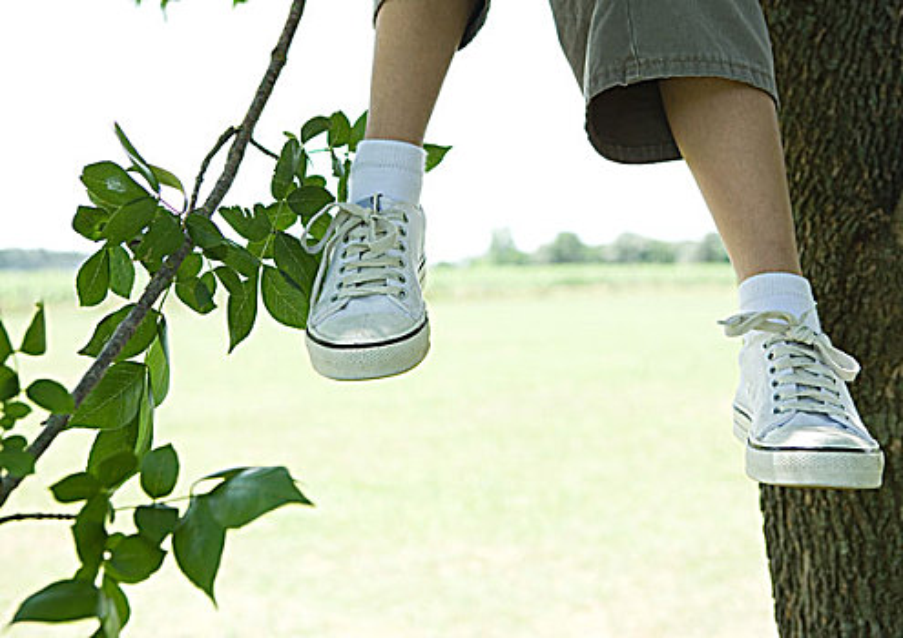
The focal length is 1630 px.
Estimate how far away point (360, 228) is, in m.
1.17
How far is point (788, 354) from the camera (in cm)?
119.2
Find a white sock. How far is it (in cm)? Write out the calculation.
Location: (779, 296)
Opposite edges: (739, 287), (814, 305)
Size in pixels = sqrt((814 - 739)^2 + (305 - 287)^2) = 77 px
Actual size: about 5.6 cm
Distance from the camera = focal length * actual size / size in pixels = 1630 * 5.6 / 77 = 118.5 cm
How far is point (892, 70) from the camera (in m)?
1.62
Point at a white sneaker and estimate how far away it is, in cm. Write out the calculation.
Location: (369, 290)
Opposite edges: (360, 378), (378, 195)
Size in pixels = sqrt((378 - 360)^2 + (378 - 195)^2) = 184 px
Actual size: about 12.8 cm
Distance from the camera = focal length * actual size / size in pixels = 1630 * 12.8 / 184 = 113.4 cm
